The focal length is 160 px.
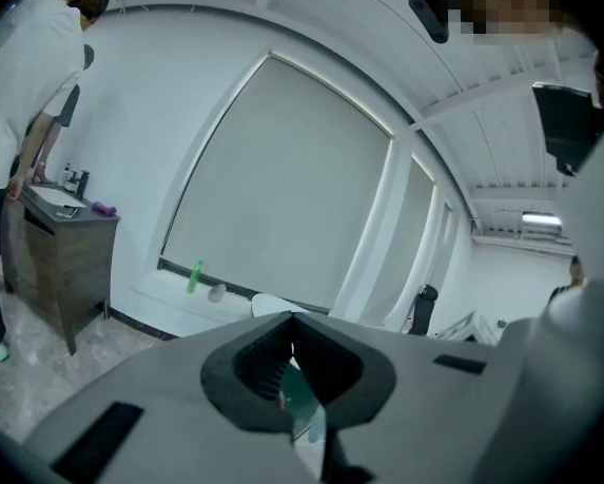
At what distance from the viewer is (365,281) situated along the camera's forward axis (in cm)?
145.5

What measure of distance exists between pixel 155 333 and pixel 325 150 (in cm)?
203.9

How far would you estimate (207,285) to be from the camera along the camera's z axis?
117.5cm

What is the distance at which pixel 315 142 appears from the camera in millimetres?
1240

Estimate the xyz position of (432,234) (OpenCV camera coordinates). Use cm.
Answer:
(177.4, -7.9, 184.8)

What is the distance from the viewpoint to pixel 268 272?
1263 millimetres

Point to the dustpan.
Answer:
(300, 400)

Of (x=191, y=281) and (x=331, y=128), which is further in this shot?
(x=331, y=128)

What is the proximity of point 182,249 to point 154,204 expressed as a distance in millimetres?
394

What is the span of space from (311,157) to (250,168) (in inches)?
20.59

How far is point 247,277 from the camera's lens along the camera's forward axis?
1.21 metres

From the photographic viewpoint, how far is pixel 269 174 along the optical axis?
3.766ft

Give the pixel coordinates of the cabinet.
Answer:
(59, 268)

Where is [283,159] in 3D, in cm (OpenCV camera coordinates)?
(-14.6, -65.6, 116.7)

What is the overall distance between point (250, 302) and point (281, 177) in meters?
1.06

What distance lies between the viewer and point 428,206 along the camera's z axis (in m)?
1.92

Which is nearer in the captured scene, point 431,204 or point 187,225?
point 187,225

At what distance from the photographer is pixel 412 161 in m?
1.69

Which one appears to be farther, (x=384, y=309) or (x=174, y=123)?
(x=384, y=309)

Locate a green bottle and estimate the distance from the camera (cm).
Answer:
(196, 276), 96.5 cm
